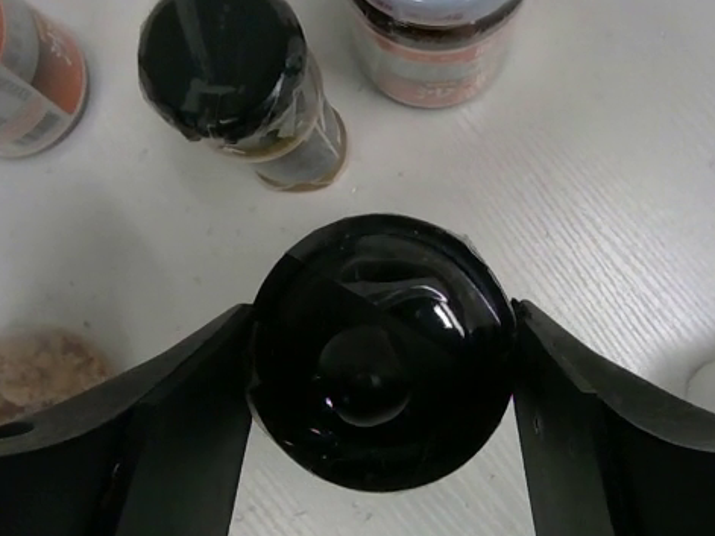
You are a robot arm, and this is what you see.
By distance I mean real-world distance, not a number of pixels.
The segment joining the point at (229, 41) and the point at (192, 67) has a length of 1.1 cm.
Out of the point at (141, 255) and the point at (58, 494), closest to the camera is the point at (58, 494).
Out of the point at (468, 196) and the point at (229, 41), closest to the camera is the point at (229, 41).
